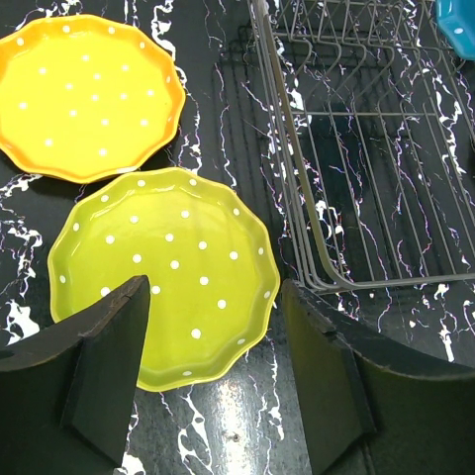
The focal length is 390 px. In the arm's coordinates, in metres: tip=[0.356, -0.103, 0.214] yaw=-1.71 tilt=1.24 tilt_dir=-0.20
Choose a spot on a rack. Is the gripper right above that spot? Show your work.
Rack: pixel (383, 121)
Going straight down, the gripper lands at: (177, 345)
Error right in the image ≈ 0.232 m
Error up in the image ≈ 0.267 m
Image right, in the arm's axes = (cos(yaw), sin(yaw)) = (cos(-1.71), sin(-1.71)) = (-0.139, -0.990)
Image up, in the arm's axes = (-sin(yaw), cos(yaw)) = (0.990, -0.139)
Move = error right · image right + error up · image up = 0.232 · (-0.139, -0.990) + 0.267 · (0.990, -0.139) = (0.232, -0.267) m
New position = tip + move = (0.356, -0.103) + (0.232, -0.267) = (0.588, -0.370) m
Distance to move = √(0.232² + (-0.267)²) = 0.354 m
Lined up (within 0.02 m)? 0.354 ≥ 0.02, so no
